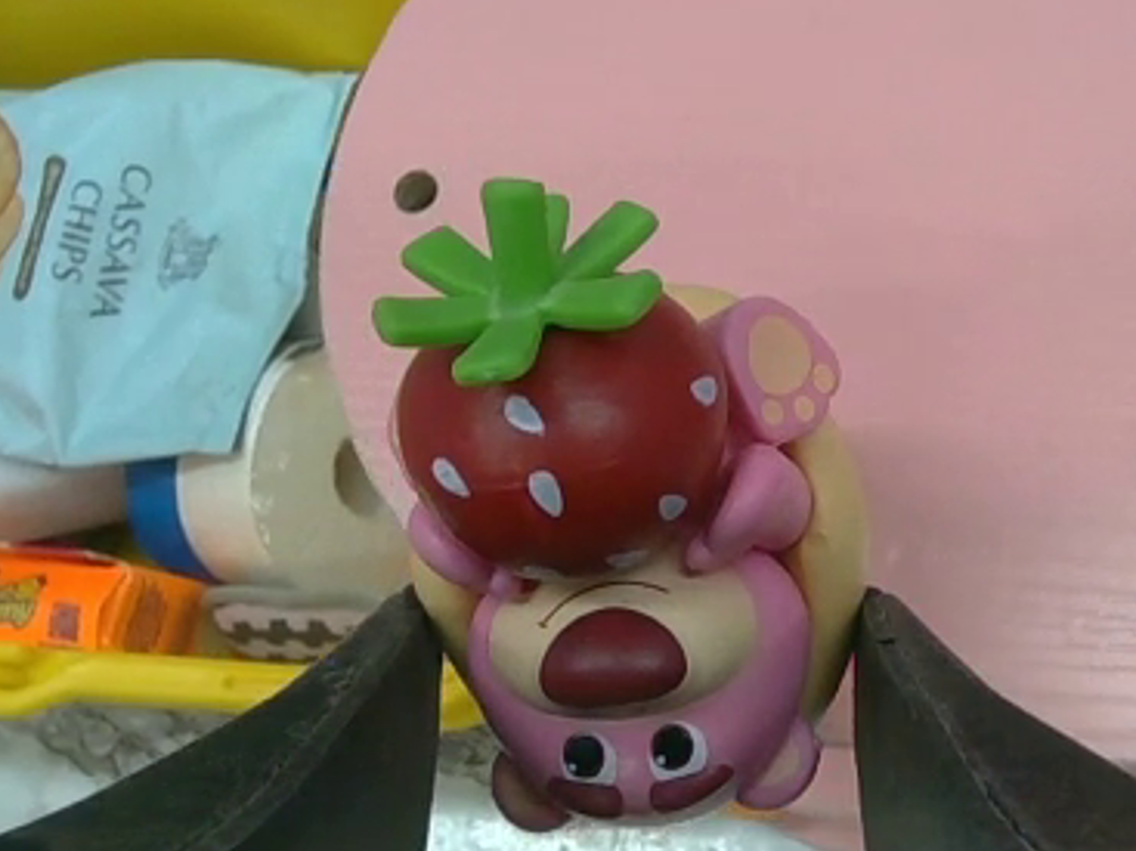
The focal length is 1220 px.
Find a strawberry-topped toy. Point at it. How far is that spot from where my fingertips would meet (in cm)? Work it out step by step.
Where the fingertips would meet: at (648, 622), depth ≈ 14.9 cm
Strawberry-topped toy: at (605, 431), depth ≈ 10.7 cm
Ahead = object depth − fingertip depth = 10.7 − 14.9 = -4.2 cm
Right of the fingertips ≈ -0.2 cm
Down from the fingertips ≈ -2.2 cm
Total distance = √(ahead² + right² + down²) = √((-4.2)² + (-0.2)² + (-2.2)²) = 4.7 cm
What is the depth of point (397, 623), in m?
0.13
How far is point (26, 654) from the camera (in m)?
0.33
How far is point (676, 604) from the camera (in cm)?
12.0
